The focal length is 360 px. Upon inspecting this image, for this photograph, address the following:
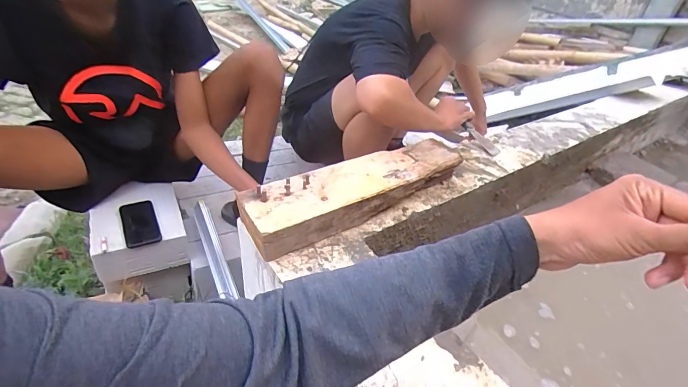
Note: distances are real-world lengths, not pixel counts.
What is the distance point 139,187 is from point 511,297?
1041 millimetres

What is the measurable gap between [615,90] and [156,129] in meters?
1.802

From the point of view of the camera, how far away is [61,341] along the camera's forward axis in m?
0.201

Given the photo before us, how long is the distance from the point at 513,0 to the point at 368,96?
61.6 centimetres

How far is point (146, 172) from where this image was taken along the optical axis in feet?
3.309

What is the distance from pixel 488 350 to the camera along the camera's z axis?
73.0 cm

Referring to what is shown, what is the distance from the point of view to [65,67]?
0.809 metres

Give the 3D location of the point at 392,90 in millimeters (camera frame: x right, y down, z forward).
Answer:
(103, -216, 758)

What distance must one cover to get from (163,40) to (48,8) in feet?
0.968

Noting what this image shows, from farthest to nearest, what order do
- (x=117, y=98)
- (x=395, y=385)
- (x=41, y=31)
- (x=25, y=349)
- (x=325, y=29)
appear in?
(x=325, y=29), (x=117, y=98), (x=41, y=31), (x=395, y=385), (x=25, y=349)

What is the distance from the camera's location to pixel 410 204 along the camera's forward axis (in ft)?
2.452

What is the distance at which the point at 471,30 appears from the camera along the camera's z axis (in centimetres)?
113.4

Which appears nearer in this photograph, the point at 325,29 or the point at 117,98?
the point at 117,98

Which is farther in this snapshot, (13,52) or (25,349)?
(13,52)

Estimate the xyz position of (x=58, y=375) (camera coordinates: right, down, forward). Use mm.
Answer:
(-151, 97, 192)

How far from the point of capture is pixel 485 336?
756mm

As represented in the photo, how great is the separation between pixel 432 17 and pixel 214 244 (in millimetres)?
918

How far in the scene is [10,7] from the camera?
0.659m

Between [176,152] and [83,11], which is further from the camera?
[176,152]

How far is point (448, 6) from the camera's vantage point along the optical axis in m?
1.026

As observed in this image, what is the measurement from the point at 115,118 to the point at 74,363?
880 millimetres

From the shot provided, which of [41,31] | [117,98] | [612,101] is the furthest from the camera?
[612,101]

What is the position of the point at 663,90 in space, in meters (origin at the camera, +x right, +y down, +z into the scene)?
(1.398, -0.451, 1.583)
